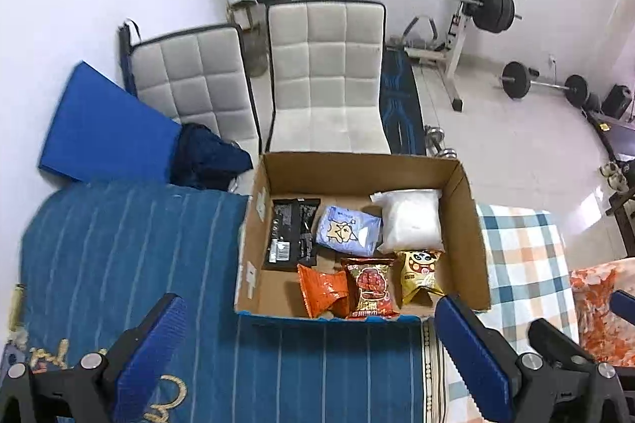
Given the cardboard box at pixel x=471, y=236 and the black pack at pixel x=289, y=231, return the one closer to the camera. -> cardboard box
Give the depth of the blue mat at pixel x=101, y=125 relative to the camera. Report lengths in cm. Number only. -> 64.7
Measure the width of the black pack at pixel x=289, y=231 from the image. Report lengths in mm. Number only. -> 71
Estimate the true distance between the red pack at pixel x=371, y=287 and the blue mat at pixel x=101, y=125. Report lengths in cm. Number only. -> 73.9
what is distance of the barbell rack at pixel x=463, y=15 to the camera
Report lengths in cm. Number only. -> 144.5
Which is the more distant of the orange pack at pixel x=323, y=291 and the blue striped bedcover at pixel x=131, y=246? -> blue striped bedcover
